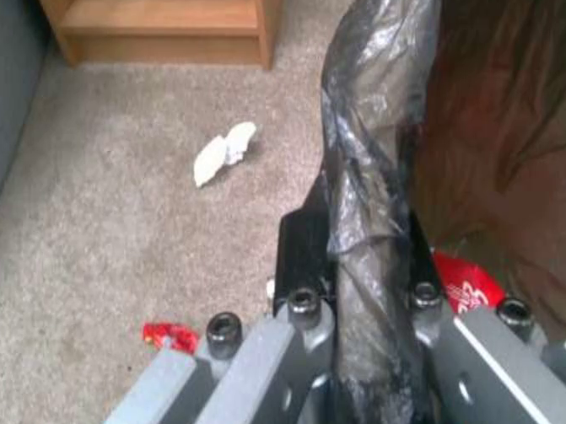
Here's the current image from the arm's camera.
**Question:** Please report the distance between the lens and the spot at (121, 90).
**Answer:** Roughly 79.3 cm.

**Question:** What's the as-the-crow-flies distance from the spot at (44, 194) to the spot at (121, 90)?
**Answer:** Roughly 20.9 cm.

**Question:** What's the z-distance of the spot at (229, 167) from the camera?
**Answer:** Roughly 68.0 cm.

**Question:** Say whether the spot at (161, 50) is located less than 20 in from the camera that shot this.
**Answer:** No.

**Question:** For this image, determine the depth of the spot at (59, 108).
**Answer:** Roughly 77.3 cm.

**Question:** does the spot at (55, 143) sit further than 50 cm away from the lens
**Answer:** Yes.

